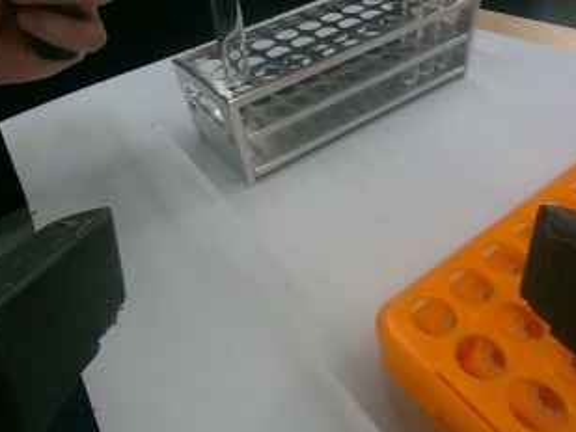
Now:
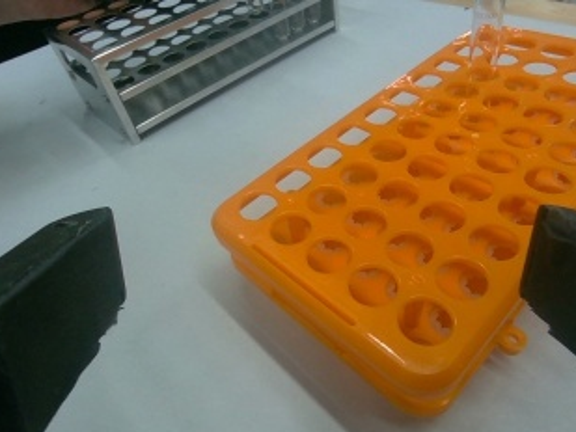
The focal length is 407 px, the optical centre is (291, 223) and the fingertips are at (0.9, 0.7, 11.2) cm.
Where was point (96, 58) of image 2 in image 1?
[233, 101]
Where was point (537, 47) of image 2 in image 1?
out of view
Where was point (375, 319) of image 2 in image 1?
out of view
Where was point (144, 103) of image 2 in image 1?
[266, 145]
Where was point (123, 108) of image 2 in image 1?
[248, 151]
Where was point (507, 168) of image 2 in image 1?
out of view
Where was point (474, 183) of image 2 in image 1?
out of view
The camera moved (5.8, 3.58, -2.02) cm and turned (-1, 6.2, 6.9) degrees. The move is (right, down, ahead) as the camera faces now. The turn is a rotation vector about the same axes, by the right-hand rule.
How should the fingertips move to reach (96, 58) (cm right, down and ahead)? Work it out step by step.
Match in image 1: (233, 101)
Lens distortion: small
Without the rotation = (233, 101) rotated by (1, -6.2, -6.9) degrees = (172, 101)
Disparity in x = 172 - 96 = 76 px
Pixels from centre = 172 - 291 = -119 px
Depth = (focal length × move right - pixels from centre × move ahead) / disparity = (407 × 5.8 - (-119) × (-2.02)) / 76 = (2360.6 - 240.38) / 76 = 2120.22 / 76 = 27.9 cm
Right of the camera ≈ -13.6 cm
Down from the camera ≈ -11.4 cm
Offset = (right, down, depth) - fingertips = (-13.6, -11.4, 27.9) - (0.9, 0.7, 11.2) = (-14.5, -12.1, 16.7) cm
Is that point where the fingertips would close? no
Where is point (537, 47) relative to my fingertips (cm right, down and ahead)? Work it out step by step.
Match in image 1: out of view, so can't triangulate
Depth ≈ 24.9 cm
Right of the camera ≈ 15.2 cm
Down from the camera ≈ -10.9 cm
Offset = (right, down, depth) - fingertips = (15.2, -10.9, 24.9) - (0.9, 0.7, 11.2) = (14.3, -11.6, 13.7) cm
Is that point where the fingertips would close? no
